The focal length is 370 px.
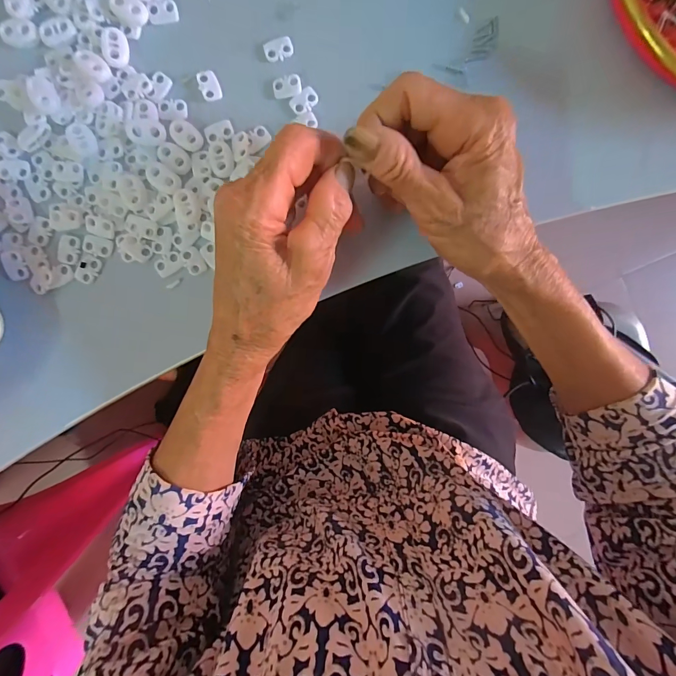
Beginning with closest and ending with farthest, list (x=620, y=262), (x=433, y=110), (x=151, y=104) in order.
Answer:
(x=433, y=110), (x=151, y=104), (x=620, y=262)

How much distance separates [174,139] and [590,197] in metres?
0.275

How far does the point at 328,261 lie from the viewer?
18.1 centimetres

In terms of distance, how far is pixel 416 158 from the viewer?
0.178 meters

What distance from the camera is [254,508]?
0.330 m

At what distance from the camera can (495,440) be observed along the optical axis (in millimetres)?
397

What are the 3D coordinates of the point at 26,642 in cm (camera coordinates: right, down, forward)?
(-45.5, 44.4, 53.4)

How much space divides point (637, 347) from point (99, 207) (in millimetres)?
810

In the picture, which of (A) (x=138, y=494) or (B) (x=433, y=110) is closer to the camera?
(B) (x=433, y=110)

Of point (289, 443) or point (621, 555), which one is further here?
point (289, 443)

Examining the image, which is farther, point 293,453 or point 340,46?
point 293,453

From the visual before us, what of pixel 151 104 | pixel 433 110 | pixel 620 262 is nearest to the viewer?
pixel 433 110

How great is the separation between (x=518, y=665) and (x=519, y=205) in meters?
0.219

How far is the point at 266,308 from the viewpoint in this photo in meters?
0.182

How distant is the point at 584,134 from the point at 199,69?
25.0 cm

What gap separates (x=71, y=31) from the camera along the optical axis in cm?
22.6

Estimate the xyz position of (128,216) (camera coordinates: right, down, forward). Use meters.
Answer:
(-0.135, -0.078, 0.235)

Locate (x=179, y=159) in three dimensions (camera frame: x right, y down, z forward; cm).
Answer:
(-10.1, -11.3, 23.3)

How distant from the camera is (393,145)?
171 mm

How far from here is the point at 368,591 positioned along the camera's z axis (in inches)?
7.97

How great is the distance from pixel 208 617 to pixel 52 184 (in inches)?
11.80

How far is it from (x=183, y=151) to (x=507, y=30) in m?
0.220

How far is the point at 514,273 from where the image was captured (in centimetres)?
19.5
